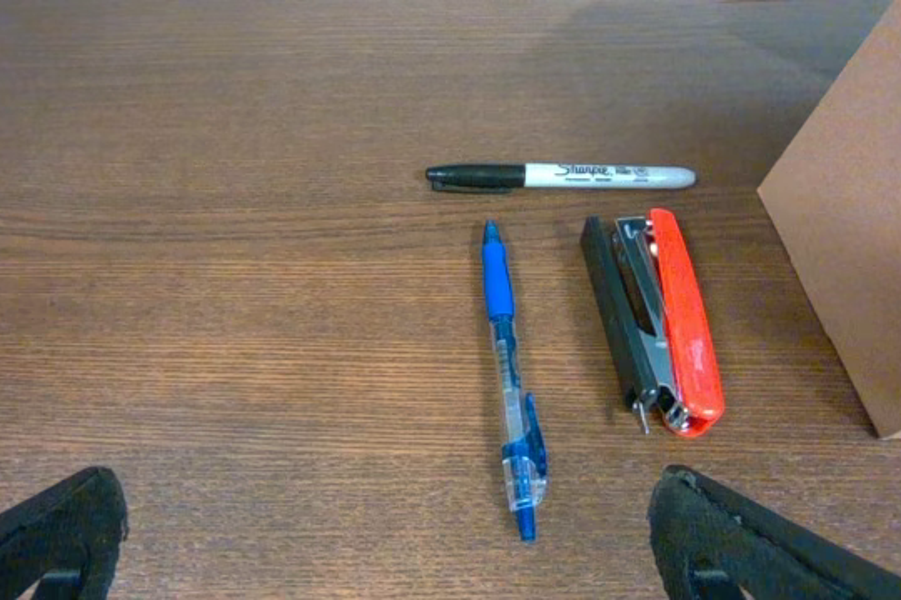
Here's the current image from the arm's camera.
the blue pen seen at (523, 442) z distance from camera:
0.20 m
L/R of the blue pen w.r.t. gripper:
right
